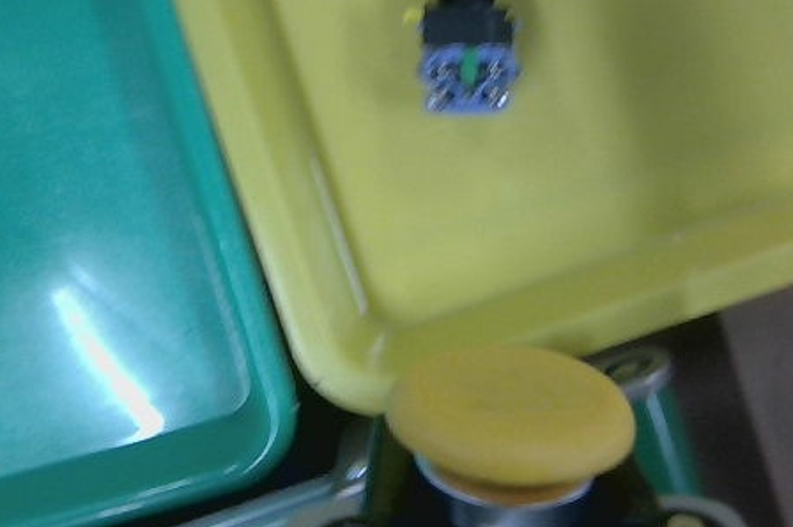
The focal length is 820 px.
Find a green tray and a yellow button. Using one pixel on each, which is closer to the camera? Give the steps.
Green tray: pixel (73, 361), depth ≈ 31.9 cm
Yellow button: pixel (514, 416), depth ≈ 13.5 cm
Compare the depths: 13.5 < 31.9
Closer to the camera: yellow button
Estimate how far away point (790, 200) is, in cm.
32.0
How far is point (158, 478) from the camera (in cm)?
30.3
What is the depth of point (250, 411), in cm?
30.8
